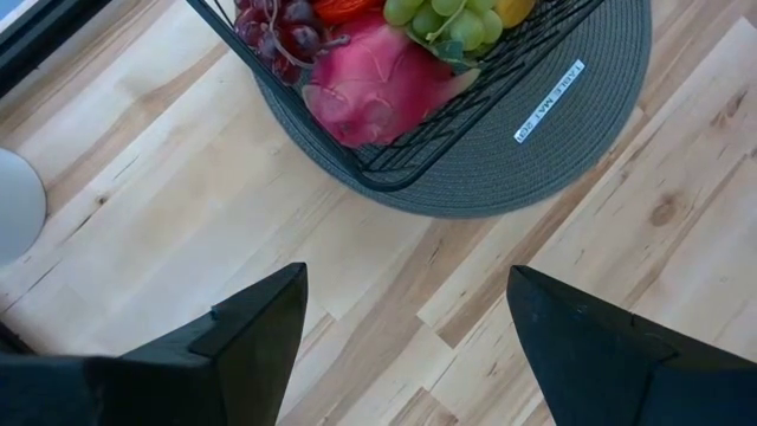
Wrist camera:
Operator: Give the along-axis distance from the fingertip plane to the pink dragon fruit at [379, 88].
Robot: Estimated 15.9 centimetres.
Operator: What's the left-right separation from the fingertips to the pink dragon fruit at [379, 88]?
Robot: 1.2 centimetres to the left, more or less.
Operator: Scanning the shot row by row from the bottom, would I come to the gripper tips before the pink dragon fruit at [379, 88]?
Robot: Yes.
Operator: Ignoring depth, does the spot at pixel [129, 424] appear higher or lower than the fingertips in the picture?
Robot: The spot at pixel [129, 424] is lower in the picture.
